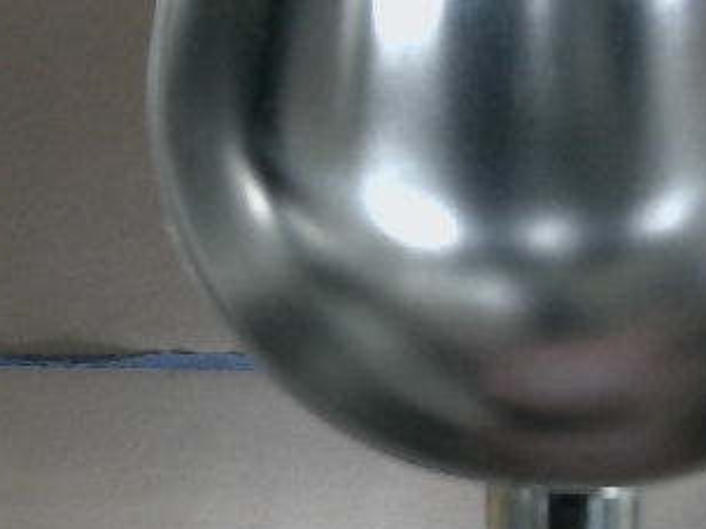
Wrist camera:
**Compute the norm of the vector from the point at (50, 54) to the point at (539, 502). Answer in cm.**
Around 28.1 cm.

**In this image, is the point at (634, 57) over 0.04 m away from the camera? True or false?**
True.

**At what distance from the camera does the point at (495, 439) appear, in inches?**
Around 3.8 in.

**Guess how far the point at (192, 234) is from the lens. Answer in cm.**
Around 11.0 cm.

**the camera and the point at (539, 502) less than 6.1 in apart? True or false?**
True.

